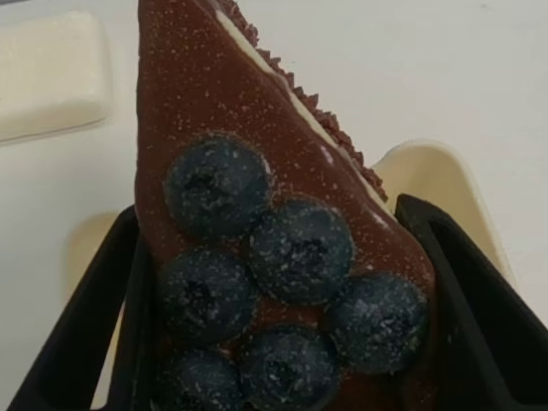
Prompt: Checking: how far is the chocolate cake slice at (264, 267) from my camera right now?
Response: Its depth is about 0.107 metres.

Prompt: Identify whichever of pixel (135, 350) and the cream soap-like block at (28, 75) lies farther from the camera.
Response: The cream soap-like block at (28, 75), it's more distant.

Prompt: Guess how far pixel (178, 29) is from the lens.
Response: 0.114 metres.

Prompt: Pixel (416, 292): more than 0.2 metres from the lens or not? (yes/no)
Response: no

